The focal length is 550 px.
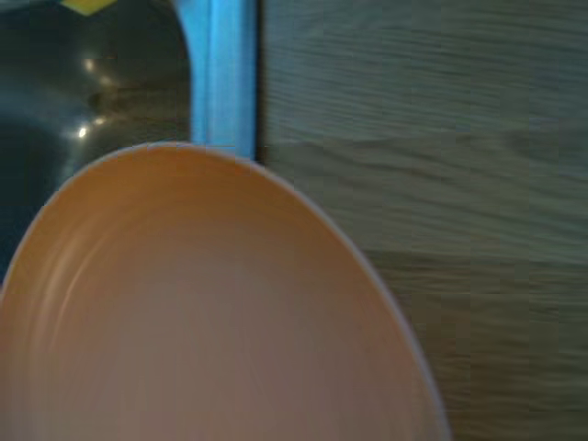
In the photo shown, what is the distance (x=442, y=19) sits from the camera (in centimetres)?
23.6

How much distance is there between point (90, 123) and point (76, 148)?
1.9cm

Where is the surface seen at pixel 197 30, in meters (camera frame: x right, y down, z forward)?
(-0.055, -0.102, 0.292)

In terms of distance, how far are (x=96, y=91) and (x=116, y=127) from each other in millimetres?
28

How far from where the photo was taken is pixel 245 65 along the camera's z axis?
0.28 m

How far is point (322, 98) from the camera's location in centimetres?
26.3

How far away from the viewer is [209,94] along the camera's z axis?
0.936ft

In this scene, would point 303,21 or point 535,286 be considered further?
point 303,21

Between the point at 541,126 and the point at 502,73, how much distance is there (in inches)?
1.08

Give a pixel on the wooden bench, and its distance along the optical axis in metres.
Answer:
(431, 183), 0.233 metres

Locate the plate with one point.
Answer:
[220, 313]

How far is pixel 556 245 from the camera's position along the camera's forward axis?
20.8 cm

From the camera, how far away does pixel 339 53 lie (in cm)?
26.0

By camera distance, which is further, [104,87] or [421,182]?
[104,87]

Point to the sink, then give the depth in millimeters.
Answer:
(92, 102), 351 millimeters

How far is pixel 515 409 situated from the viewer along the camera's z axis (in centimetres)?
21.3

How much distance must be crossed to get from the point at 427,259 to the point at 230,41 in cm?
14.7

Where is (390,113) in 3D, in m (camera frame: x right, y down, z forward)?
(0.039, -0.049, 0.245)

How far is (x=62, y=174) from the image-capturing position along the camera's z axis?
0.36m
